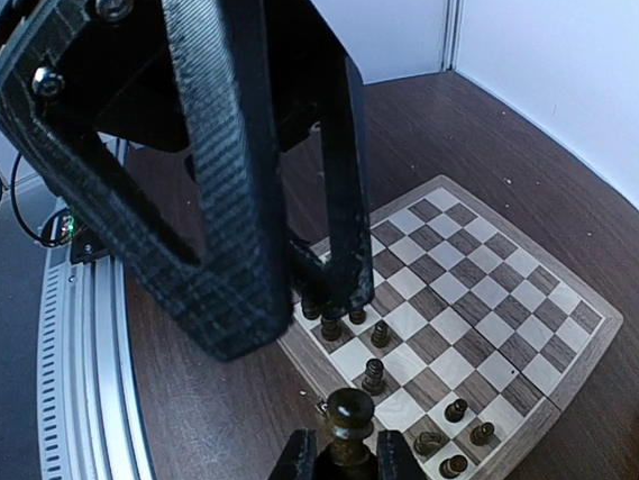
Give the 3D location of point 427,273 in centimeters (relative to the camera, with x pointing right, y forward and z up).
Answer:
(10.7, 36.6, -3.3)

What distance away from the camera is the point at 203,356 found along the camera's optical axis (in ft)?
1.144

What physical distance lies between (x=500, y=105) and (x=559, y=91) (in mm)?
129

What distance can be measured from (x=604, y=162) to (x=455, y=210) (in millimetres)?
340

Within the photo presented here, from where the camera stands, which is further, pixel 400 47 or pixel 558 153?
pixel 400 47

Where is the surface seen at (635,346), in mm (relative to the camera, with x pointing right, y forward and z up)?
(345, 305, -117)

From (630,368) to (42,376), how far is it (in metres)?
0.641

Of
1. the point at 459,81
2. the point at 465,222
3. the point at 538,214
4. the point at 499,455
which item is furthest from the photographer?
the point at 459,81

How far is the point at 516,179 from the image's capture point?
49.6cm

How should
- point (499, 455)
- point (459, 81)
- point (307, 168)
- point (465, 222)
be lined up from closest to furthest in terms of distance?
point (499, 455), point (465, 222), point (307, 168), point (459, 81)

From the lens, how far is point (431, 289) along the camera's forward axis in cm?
35.3

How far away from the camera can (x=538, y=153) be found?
54.1 centimetres

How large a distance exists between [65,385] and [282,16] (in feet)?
1.349

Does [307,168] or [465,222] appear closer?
[465,222]

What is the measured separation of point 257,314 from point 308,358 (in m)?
0.282

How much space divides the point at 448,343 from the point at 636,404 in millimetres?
222

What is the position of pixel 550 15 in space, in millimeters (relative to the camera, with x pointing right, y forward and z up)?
(395, 495, 394)

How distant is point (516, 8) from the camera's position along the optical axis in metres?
0.560

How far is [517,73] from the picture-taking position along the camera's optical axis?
625mm

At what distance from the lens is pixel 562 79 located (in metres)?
0.531

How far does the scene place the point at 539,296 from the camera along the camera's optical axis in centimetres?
33.6

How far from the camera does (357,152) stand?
102 millimetres
